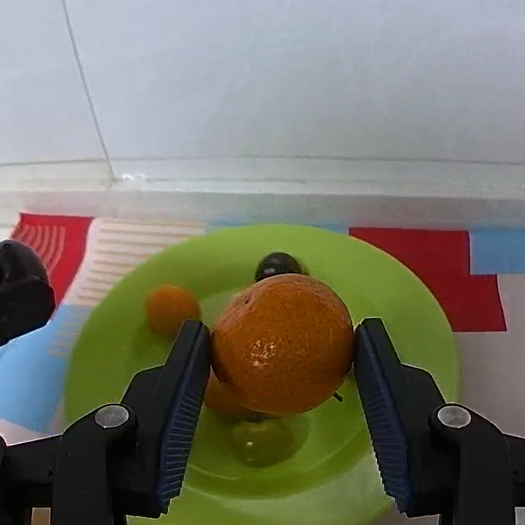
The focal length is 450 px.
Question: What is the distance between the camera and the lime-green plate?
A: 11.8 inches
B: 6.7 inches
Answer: B

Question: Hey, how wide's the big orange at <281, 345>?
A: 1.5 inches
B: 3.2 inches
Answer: A

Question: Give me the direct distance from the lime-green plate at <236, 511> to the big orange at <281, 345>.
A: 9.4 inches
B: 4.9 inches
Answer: B

